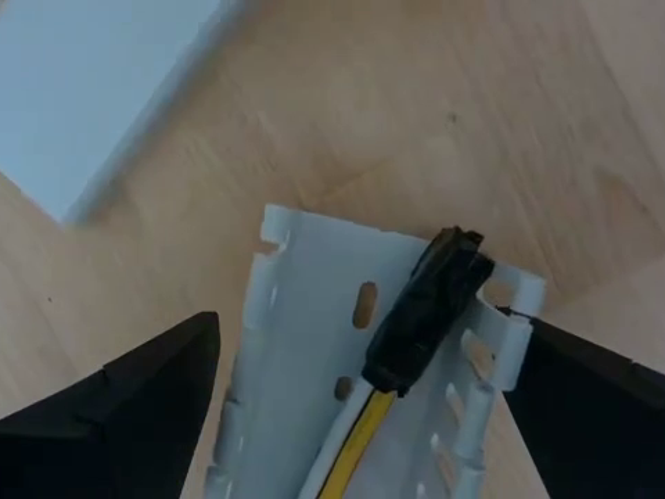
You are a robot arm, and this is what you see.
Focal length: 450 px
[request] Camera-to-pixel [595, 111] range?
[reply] Depth: 118 mm.
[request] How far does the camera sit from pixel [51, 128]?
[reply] Roughly 117 mm.
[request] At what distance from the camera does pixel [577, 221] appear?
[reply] Somewhere near 121 mm.
